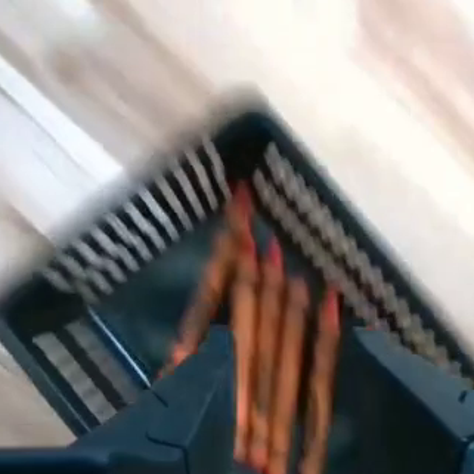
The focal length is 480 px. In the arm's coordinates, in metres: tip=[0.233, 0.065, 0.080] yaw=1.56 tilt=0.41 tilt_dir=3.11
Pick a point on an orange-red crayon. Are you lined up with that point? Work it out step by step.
Orange-red crayon: at (296, 310)
Spot straight below the gripper: (279, 321)
Gap right in the image ≈ 0.007 m
Gap up in the image ≈ 0.004 m
Image right, in the arm's axes = (cos(yaw), sin(yaw)) = (cos(1.56), sin(1.56)) = (0.011, 1.000)
Image up, in the arm's axes = (-sin(yaw), cos(yaw)) = (-1.000, 0.011)
Move = gap right × image right + gap up × image up = 0.007 × (0.011, 1.000) + 0.004 × (-1.000, 0.011) = (-0.004, 0.007) m
Target = tip + move = (0.233, 0.065) + (-0.004, 0.007) = (0.229, 0.072) m
Length of the move = √((-0.004)² + 0.007²) = 0.008 m
Lined up (within 0.02 m)? 0.008 < 0.02, so yes
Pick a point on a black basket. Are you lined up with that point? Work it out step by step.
Black basket: at (86, 318)
Spot straight below the gripper: (279, 321)
Gap right in the image ≈ -0.079 m
Gap up in the image ≈ 0.001 m
Image right, in the arm's axes = (cos(yaw), sin(yaw)) = (cos(1.56), sin(1.56)) = (0.011, 1.000)
Image up, in the arm's axes = (-sin(yaw), cos(yaw)) = (-1.000, 0.011)
Move = gap right × image right + gap up × image up = -0.079 × (0.011, 1.000) + 0.001 × (-1.000, 0.011) = (-0.002, -0.079) m
Target = tip + move = (0.233, 0.065) + (-0.002, -0.079) = (0.231, -0.014) m
Length of the move = √((-0.002)² + (-0.079)²) = 0.079 m
Lined up (within 0.02 m)? 0.079 ≥ 0.02, so no
